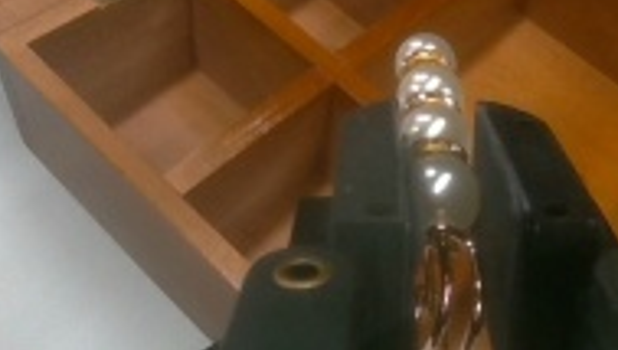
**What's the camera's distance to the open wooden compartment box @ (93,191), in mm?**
209 millimetres

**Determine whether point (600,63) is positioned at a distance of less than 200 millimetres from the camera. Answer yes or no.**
no

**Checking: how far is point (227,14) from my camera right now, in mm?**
223 millimetres

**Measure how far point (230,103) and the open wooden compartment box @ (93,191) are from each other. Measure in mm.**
63 millimetres

